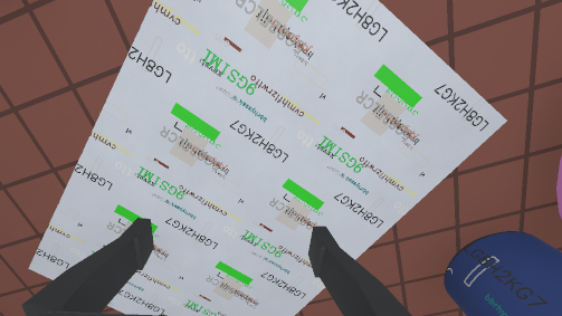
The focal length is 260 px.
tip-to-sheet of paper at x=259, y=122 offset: right 1.6 cm, up 5.0 cm, forward 5.0 cm
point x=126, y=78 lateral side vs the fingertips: left
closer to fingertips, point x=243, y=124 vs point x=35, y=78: point x=243, y=124
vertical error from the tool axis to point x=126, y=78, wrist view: up 7.6 cm
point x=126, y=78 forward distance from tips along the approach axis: 5.2 cm
